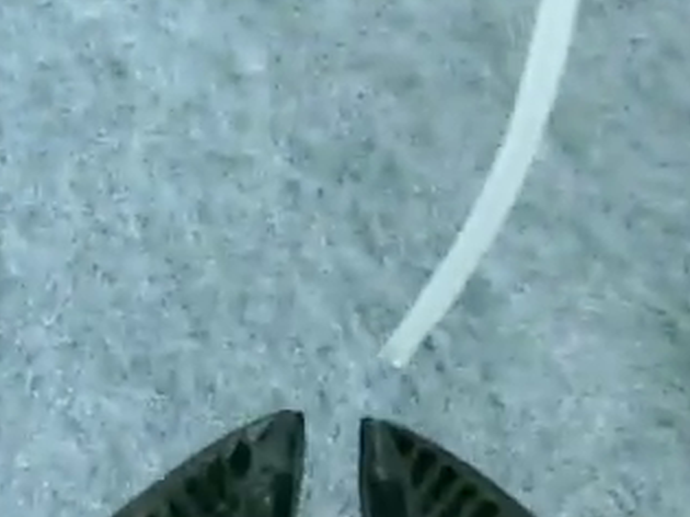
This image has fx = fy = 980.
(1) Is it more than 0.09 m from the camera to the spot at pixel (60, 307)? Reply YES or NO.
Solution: YES.
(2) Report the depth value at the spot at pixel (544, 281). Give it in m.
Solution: 0.230
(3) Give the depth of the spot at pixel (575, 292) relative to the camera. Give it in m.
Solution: 0.229
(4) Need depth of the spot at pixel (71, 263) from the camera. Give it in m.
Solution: 0.228
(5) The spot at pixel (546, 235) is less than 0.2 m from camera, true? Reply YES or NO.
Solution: NO.
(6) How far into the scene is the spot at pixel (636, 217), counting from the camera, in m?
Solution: 0.238
